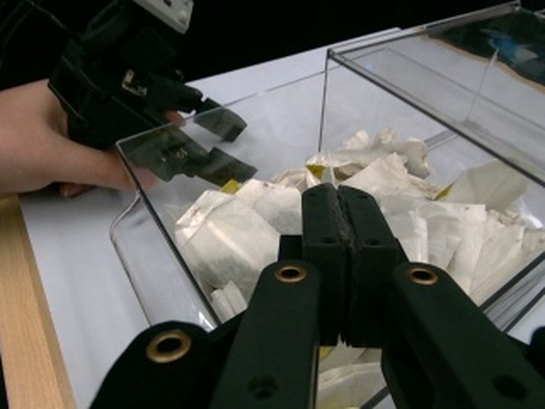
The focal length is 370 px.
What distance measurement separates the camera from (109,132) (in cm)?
23.1

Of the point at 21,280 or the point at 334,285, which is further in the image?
the point at 21,280

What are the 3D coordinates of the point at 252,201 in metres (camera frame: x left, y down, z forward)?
(0.009, -0.001, 0.190)

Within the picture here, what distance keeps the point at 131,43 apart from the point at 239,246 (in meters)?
0.13

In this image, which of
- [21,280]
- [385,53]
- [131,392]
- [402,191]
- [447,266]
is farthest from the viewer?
[21,280]

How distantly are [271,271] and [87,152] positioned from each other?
0.657ft

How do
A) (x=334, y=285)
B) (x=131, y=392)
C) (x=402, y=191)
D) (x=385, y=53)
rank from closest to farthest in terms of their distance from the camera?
(x=131, y=392)
(x=334, y=285)
(x=402, y=191)
(x=385, y=53)

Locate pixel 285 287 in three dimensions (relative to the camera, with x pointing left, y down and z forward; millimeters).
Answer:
(-2, 15, 68)

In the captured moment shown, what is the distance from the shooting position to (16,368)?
20.3cm

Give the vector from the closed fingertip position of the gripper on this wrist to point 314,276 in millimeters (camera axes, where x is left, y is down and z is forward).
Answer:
(10, 7, -40)

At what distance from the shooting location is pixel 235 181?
0.21 m

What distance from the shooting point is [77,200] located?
290mm

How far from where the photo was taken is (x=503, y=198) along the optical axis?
15.7 cm

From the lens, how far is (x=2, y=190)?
9.50 inches

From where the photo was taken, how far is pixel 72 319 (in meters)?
0.22

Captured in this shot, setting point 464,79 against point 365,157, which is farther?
point 464,79

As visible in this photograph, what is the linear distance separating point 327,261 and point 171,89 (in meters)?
0.25

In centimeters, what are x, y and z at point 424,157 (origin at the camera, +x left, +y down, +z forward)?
(-9.1, -2.8, 21.4)

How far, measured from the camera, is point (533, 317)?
20.5cm

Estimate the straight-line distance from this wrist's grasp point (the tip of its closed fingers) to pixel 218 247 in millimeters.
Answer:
73

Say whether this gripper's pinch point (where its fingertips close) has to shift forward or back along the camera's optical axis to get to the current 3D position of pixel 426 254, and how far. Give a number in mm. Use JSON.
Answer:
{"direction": "forward", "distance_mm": 36}

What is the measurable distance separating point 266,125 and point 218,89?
0.677 feet

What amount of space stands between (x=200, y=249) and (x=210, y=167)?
59 millimetres

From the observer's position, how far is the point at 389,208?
168 mm

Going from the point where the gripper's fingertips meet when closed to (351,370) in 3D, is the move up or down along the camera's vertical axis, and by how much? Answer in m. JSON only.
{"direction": "down", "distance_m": 0.051}

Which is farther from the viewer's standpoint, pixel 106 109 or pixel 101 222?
pixel 101 222

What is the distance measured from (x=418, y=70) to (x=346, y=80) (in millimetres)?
66
